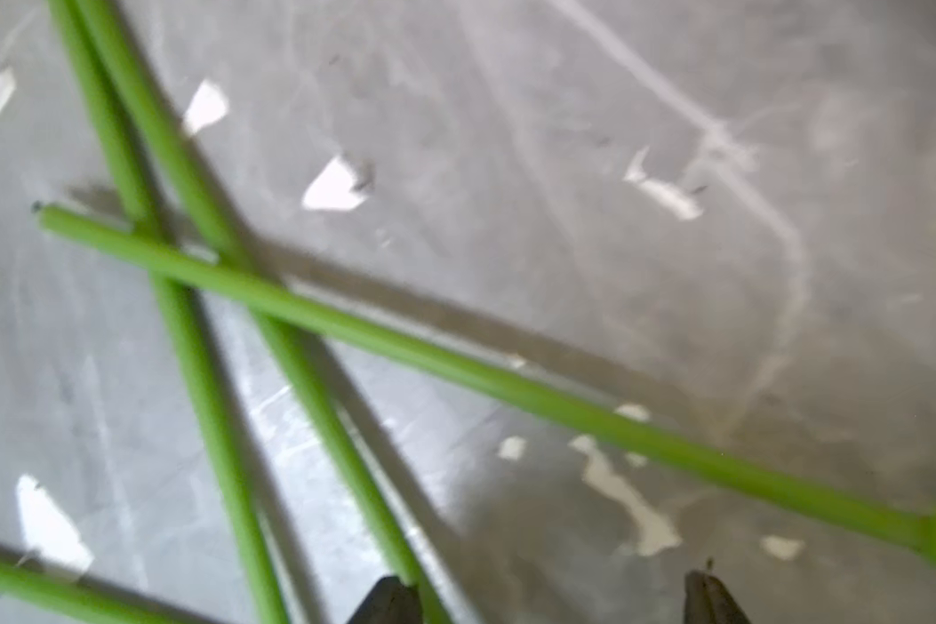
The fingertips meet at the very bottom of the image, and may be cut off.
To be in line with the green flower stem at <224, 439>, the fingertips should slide 60 mm left.
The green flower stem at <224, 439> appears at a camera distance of 114 mm.
